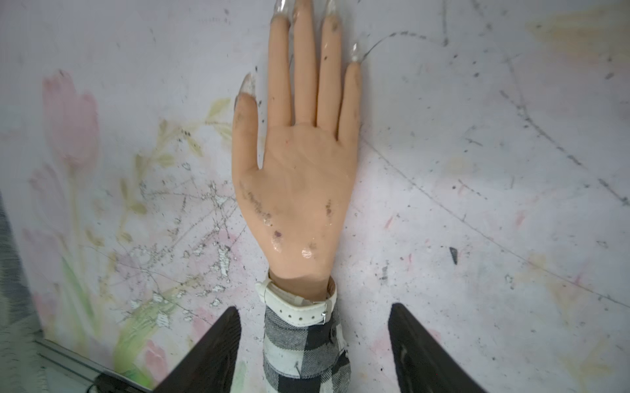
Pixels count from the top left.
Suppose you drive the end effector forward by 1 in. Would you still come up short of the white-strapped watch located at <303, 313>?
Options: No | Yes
Yes
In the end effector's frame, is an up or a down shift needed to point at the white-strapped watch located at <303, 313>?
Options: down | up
down
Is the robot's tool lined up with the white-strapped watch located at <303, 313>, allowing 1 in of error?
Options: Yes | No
No
